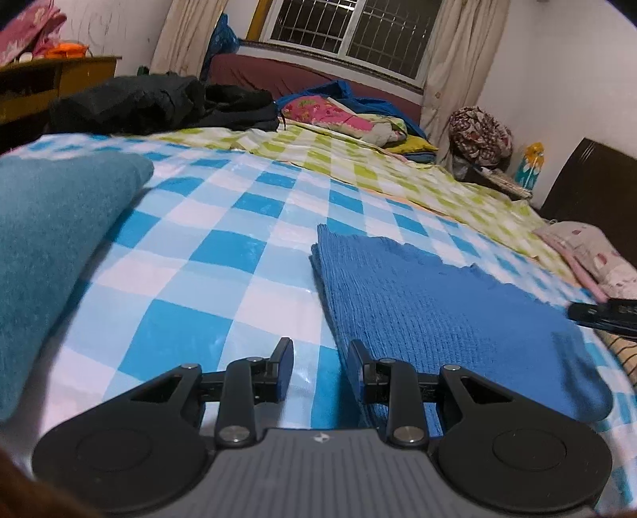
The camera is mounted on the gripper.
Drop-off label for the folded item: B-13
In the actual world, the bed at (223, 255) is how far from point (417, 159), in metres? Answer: approx. 1.72 metres
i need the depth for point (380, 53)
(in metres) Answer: approx. 1.82 metres
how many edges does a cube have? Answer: A cube has 12 edges.
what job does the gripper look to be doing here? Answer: Probably folding or handling a blue cloth
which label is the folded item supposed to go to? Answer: The folded item goes to B-13.
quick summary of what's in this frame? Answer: A black two-jaw gripper faces a bed with a blue and white checked sheet, a folded blue cloth on it, and more bedding and clothes piled up near a barred window.
